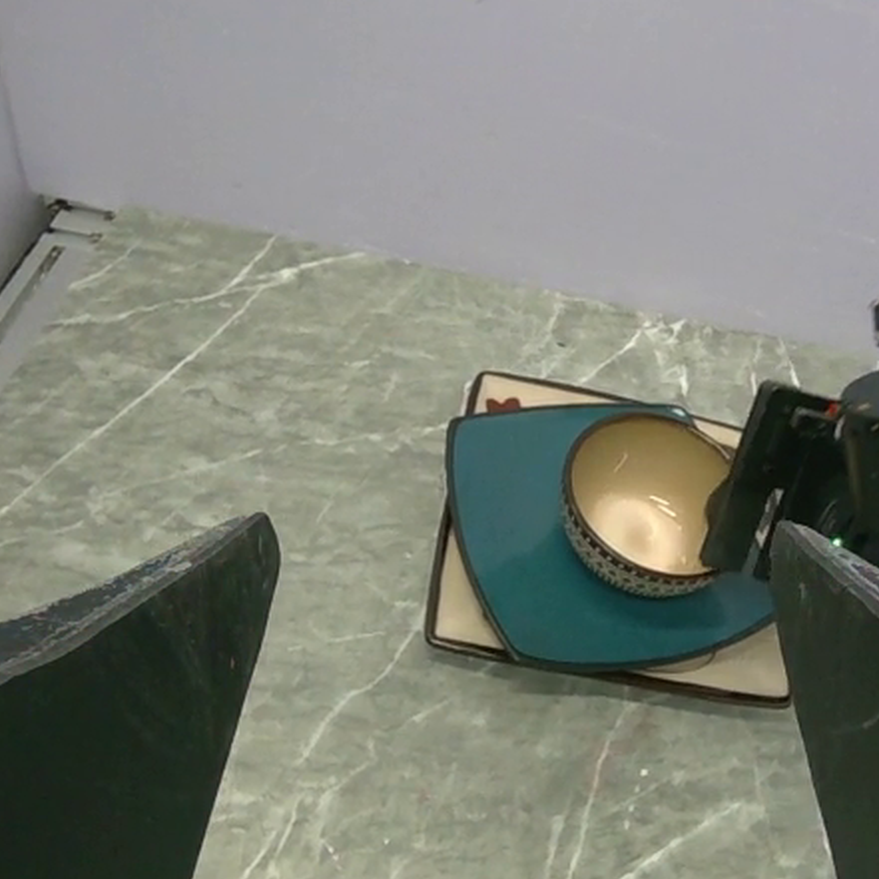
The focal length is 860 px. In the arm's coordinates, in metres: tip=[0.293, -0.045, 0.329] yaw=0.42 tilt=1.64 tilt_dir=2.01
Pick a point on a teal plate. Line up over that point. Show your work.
Teal plate: at (573, 626)
Spot straight below the gripper: below the image
Offset right in the image ≈ 0.084 m
Offset up in the image ≈ 0.158 m
Image right, in the arm's axes = (cos(yaw), sin(yaw)) = (cos(0.42), sin(0.42)) = (0.913, 0.408)
Image up, in the arm's axes = (-sin(yaw), cos(yaw)) = (-0.408, 0.913)
Move = offset right × image right + offset up × image up = 0.084 × (0.913, 0.408) + 0.158 × (-0.408, 0.913) = (0.012, 0.179) m
Goal = tip + move = (0.293, -0.045) + (0.012, 0.179) = (0.305, 0.134) m
Distance to move = √(0.012² + 0.179²) = 0.179 m
Lined up before moving (within 0.02 m)? 0.179 ≥ 0.02, so no
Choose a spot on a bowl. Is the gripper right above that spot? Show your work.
Bowl: at (642, 463)
Spot straight below the gripper: below the image
Offset right in the image ≈ 0.116 m
Offset up in the image ≈ 0.253 m
Image right, in the arm's axes = (cos(yaw), sin(yaw)) = (cos(0.42), sin(0.42)) = (0.913, 0.408)
Image up, in the arm's axes = (-sin(yaw), cos(yaw)) = (-0.408, 0.913)
Move = offset right × image right + offset up × image up = 0.116 × (0.913, 0.408) + 0.253 × (-0.408, 0.913) = (0.003, 0.278) m
Goal = tip + move = (0.293, -0.045) + (0.003, 0.278) = (0.296, 0.233) m
Distance to move = √(0.003² + 0.278²) = 0.278 m
Lined up (within 0.02 m)? 0.278 ≥ 0.02, so no
